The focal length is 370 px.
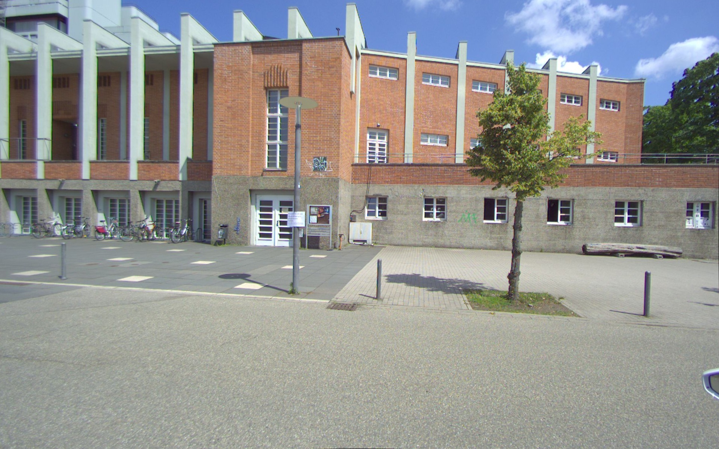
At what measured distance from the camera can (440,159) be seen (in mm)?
21810

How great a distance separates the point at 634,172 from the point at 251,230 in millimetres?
17985

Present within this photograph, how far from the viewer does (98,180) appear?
66.7 ft

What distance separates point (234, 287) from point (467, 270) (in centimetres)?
667

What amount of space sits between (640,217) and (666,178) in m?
2.02

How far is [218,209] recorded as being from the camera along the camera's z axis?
1713 centimetres

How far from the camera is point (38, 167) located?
2088cm

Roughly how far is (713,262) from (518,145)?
521 inches

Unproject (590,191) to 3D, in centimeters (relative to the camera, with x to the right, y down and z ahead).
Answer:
(1078, -161, 1741)

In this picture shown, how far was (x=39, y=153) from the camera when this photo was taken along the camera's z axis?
2088 centimetres

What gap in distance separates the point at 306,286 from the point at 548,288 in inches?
222

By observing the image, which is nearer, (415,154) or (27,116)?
(415,154)

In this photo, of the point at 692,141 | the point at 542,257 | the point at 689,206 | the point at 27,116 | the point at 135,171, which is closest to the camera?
the point at 542,257

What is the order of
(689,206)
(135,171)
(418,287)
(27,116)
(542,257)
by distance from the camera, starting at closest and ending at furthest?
1. (418,287)
2. (542,257)
3. (689,206)
4. (135,171)
5. (27,116)

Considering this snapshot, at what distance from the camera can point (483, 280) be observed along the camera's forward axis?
9545 millimetres

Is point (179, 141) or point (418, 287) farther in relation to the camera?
point (179, 141)

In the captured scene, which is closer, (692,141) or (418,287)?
(418,287)

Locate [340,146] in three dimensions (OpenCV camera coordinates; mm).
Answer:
(-1002, -3528, 16819)

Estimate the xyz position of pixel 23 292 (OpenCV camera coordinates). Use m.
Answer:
(-6.45, 1.19, 7.01)

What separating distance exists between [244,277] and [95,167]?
16997mm

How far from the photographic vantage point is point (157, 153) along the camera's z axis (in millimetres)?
22558

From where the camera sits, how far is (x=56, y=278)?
8401 millimetres

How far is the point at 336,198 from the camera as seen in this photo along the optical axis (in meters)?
16.3
